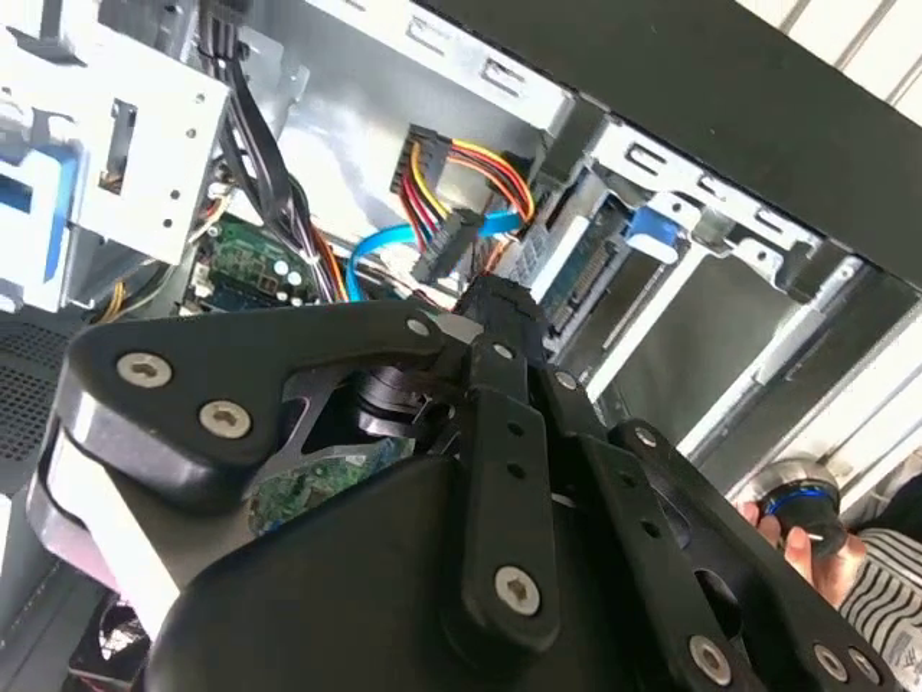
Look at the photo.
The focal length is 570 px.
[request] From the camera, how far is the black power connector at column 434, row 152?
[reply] It's about 18.6 cm away.
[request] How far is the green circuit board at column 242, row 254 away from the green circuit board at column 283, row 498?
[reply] About 19.7 cm, straight-line.
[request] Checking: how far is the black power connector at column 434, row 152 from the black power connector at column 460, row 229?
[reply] I get 4.3 cm.
